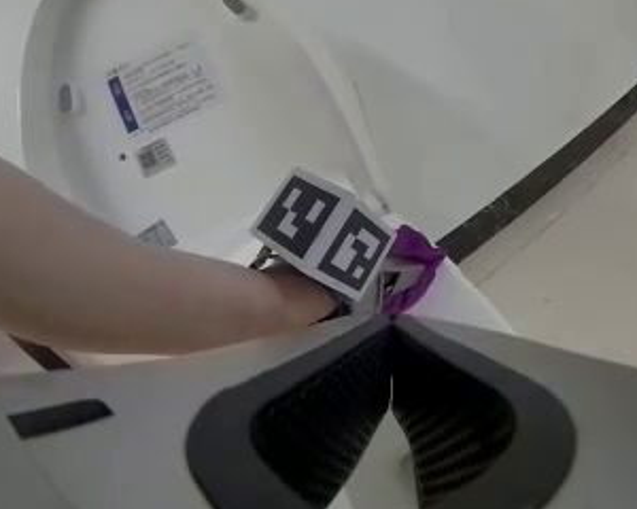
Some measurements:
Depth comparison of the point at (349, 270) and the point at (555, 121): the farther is the point at (555, 121).
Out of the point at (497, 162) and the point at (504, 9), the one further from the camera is the point at (497, 162).
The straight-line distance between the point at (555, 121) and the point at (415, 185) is 53 cm.
